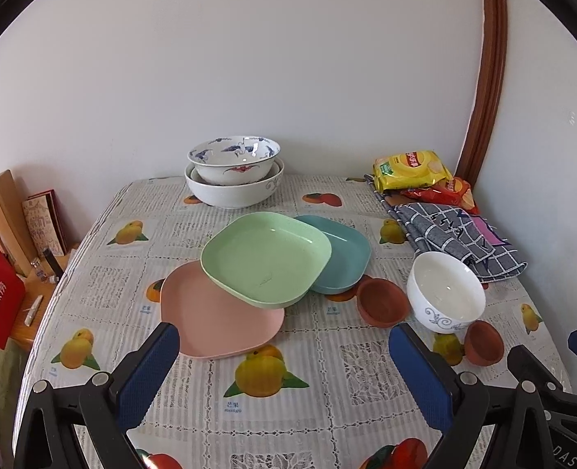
camera range to the spot at pixel 293,134: 562 mm
camera range to the spot at pixel 233,193: 410 mm
camera range to the spot at pixel 382,203: 526 mm
camera range to the spot at pixel 189,359: 237 mm
